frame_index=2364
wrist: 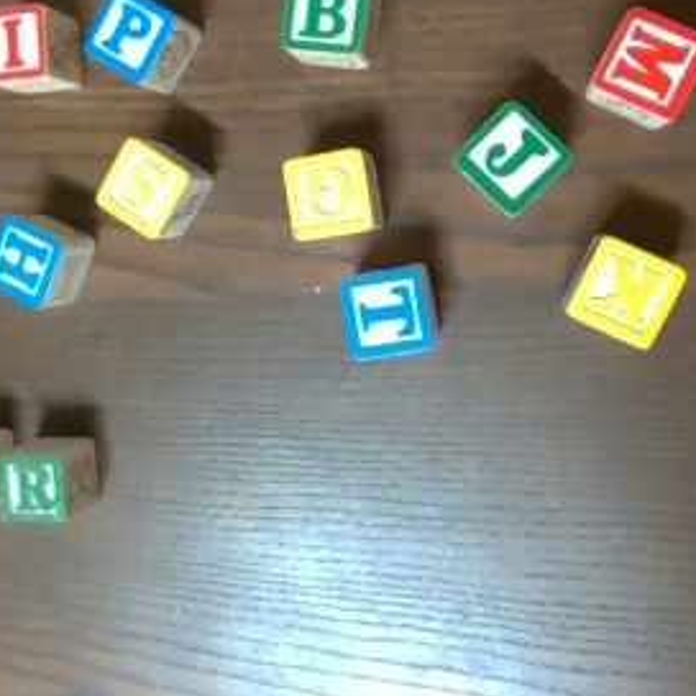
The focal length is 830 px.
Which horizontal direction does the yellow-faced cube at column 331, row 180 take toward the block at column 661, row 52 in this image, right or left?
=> right
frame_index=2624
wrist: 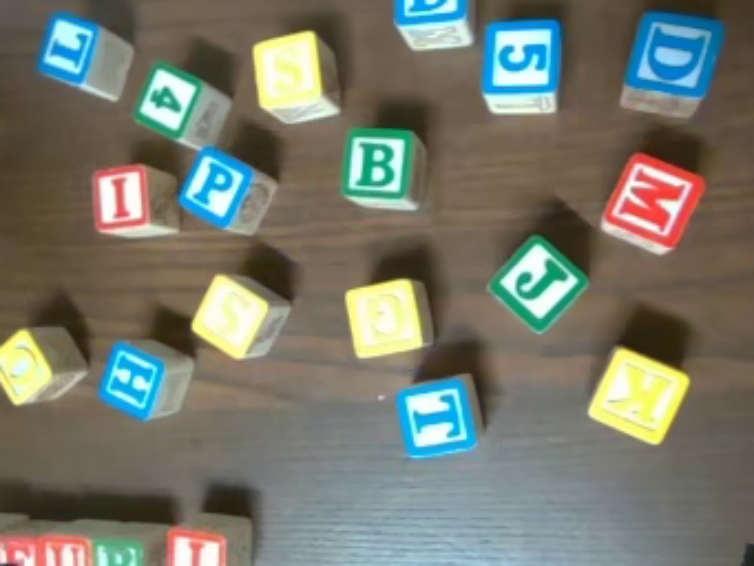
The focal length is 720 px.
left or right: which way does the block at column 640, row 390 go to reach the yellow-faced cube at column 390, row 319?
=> left
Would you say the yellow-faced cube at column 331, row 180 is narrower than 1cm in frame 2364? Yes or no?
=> no
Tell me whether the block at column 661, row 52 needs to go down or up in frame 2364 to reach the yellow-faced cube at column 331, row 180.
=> down
